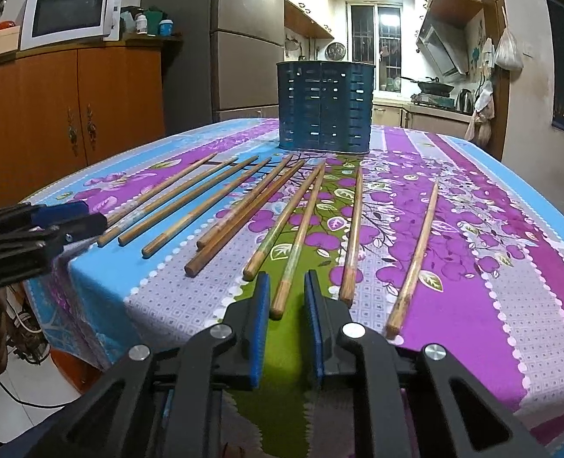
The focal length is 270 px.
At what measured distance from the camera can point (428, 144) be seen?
0.492m

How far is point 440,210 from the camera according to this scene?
0.209 meters

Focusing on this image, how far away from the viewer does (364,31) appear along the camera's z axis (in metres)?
2.767

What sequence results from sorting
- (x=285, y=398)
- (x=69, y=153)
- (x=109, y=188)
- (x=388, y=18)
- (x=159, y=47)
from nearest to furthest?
(x=285, y=398) < (x=109, y=188) < (x=69, y=153) < (x=159, y=47) < (x=388, y=18)

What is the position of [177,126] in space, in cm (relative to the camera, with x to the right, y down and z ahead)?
(-48.9, -46.8, 110.6)

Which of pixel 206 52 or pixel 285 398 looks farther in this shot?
pixel 206 52

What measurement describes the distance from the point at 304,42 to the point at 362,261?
3.634m

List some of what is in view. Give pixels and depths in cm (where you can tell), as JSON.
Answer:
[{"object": "grey fridge", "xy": [234, 26], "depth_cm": 86.9}, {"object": "microwave", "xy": [69, 15]}, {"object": "orange cabinet", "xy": [69, 113], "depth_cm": 60.7}]

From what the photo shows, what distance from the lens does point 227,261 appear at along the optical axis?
0.156 m

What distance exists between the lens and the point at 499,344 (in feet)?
0.279

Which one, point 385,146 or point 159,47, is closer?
point 385,146

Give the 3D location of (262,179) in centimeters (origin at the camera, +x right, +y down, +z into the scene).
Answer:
(-2.1, -5.4, 28.6)

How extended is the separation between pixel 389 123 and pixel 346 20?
164.0 centimetres

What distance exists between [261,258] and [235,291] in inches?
1.08

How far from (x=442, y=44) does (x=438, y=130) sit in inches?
38.21

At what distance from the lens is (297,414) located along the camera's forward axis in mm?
95

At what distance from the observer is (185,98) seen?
1.021 meters

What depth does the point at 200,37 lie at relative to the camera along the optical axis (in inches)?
33.71
